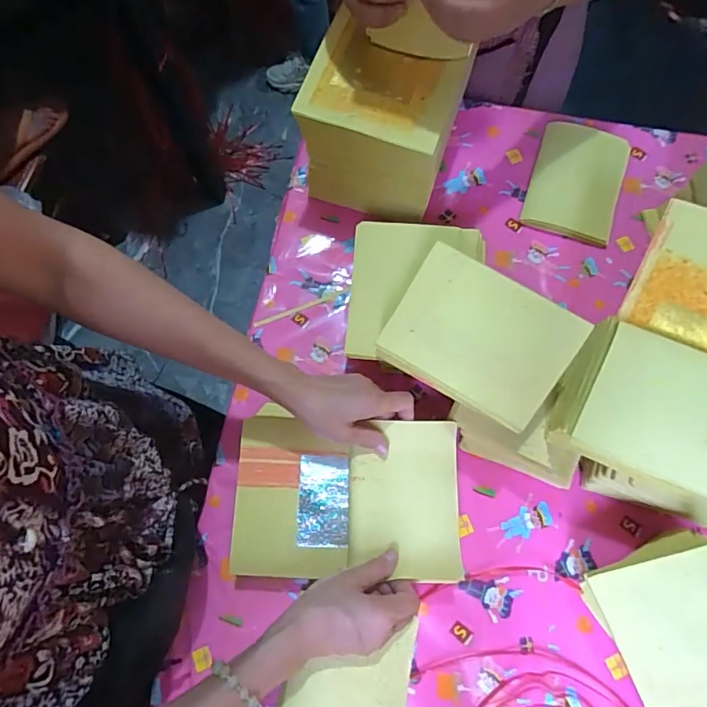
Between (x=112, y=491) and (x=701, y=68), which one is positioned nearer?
(x=112, y=491)

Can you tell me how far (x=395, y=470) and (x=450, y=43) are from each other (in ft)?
1.493

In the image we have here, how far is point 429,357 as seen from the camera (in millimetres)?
463

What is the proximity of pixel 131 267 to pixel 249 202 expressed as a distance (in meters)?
1.217

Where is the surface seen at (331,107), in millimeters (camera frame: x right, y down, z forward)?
(-24, -266, 517)

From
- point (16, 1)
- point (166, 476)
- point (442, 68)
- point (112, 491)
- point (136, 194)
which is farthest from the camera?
point (136, 194)

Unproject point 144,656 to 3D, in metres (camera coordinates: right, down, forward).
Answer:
(-0.179, 0.259, 0.410)

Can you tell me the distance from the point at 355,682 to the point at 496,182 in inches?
24.33

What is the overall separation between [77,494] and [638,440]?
1.480 ft

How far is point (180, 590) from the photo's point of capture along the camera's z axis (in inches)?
17.05

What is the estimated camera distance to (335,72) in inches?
20.48

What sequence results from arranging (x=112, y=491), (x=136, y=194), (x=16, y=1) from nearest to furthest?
(x=112, y=491) → (x=16, y=1) → (x=136, y=194)

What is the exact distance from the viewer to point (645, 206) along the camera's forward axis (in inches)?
25.62

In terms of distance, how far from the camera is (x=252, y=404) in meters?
0.595

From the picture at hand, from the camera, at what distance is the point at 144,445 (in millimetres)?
451

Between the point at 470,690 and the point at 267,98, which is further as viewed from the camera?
the point at 267,98

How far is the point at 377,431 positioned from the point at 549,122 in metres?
0.502

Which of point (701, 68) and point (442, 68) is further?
point (701, 68)

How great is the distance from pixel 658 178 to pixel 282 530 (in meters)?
0.671

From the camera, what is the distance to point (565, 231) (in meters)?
0.633

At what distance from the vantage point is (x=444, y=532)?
19.22 inches

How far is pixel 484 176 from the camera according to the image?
2.173 ft

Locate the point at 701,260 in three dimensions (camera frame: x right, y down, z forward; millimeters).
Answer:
(313, -84, 432)
